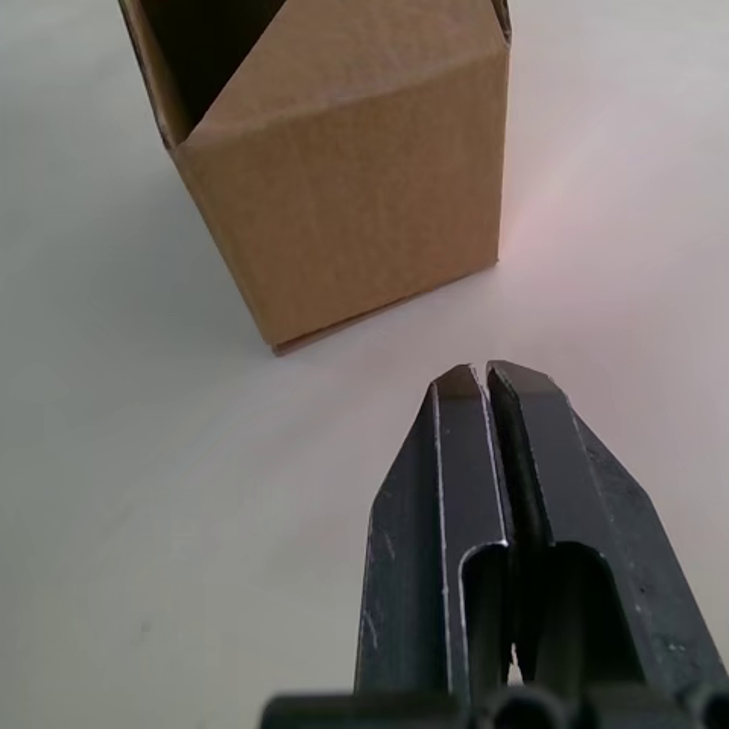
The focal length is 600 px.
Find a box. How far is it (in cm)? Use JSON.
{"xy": [333, 128], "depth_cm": 11.7}
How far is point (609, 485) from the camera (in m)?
0.07
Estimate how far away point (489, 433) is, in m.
0.07
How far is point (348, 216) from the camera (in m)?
0.14
